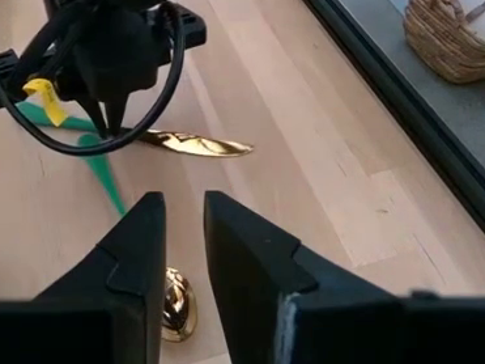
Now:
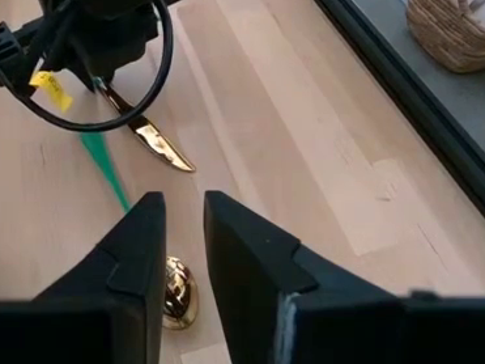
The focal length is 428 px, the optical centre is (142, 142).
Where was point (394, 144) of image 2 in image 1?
[391, 156]
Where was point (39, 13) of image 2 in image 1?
[44, 22]
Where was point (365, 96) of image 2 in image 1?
[362, 107]
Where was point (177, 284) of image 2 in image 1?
[175, 296]
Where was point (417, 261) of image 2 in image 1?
[415, 272]
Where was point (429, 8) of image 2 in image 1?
[426, 19]
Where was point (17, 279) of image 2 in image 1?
[16, 288]
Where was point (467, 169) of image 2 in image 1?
[464, 181]
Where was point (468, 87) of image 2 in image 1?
[465, 97]
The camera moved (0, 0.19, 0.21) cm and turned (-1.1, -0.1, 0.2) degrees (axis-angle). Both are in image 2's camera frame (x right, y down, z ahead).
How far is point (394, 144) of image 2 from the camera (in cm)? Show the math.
Match in image 1: (391, 156)
Lens distortion: small
Corrected for the turn = (391, 156) rotated by (1.1, 0.1, -0.2) degrees = (392, 147)
Shift in y = 147 − 144 = 3 px, too small to triangulate
Depth ≈ 35.3 cm
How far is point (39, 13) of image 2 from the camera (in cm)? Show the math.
Match in image 1: (44, 22)
Lens distortion: small
Corrected for the turn = (44, 22) rotated by (1.1, 0.1, -0.2) degrees = (44, 13)
Shift in x = 44 − 39 = 5 px, too small to triangulate
Depth ≈ 50.8 cm
